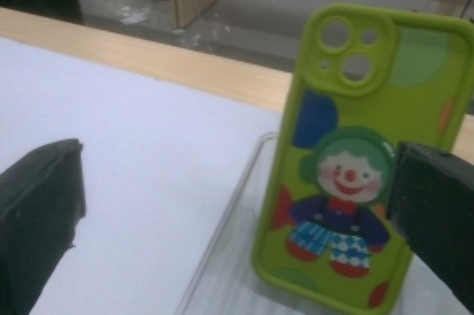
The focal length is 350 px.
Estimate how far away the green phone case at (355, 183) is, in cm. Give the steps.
Actual size ≈ 15.2 cm
Opposite edges: (323, 304), (403, 12)
Size in pixels = √((403 − 323)² + (304 − 12)²) = 303 px
Distance from the camera = focal length × actual size / size in pixels = 350 × 15.2 / 303 = 17.6 cm
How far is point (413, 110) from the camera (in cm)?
15.8
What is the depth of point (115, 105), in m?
0.34
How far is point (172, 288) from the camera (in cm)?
20.8
